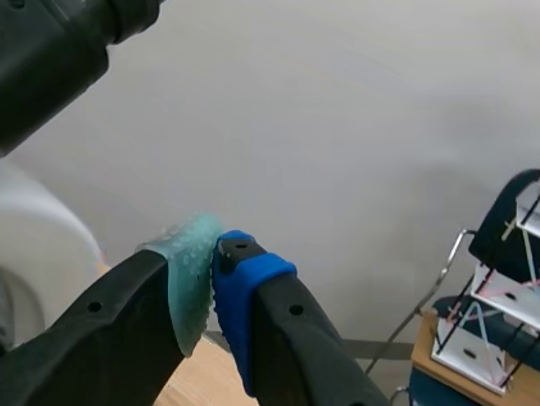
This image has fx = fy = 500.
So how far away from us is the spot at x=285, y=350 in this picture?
0.078 m

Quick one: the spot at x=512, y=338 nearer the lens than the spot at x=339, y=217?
Yep

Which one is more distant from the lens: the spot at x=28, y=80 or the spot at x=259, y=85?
The spot at x=259, y=85

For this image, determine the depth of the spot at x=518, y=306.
0.983 m

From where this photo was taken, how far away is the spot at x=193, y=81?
1.032 m

